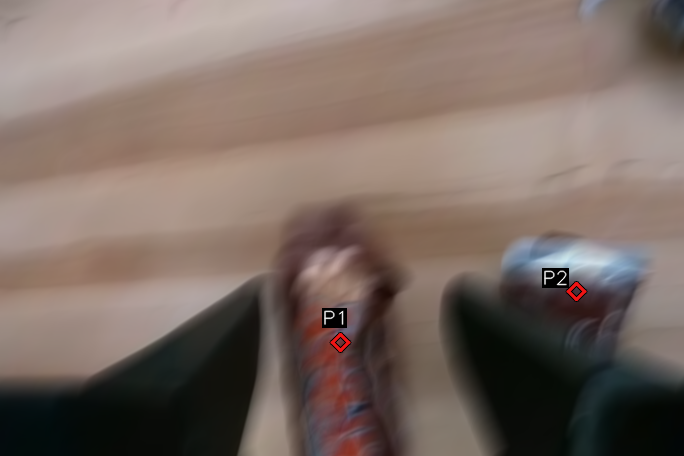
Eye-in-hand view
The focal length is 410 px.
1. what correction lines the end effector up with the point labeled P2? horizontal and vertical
right: 6 centimetres / up: 0 centimetres
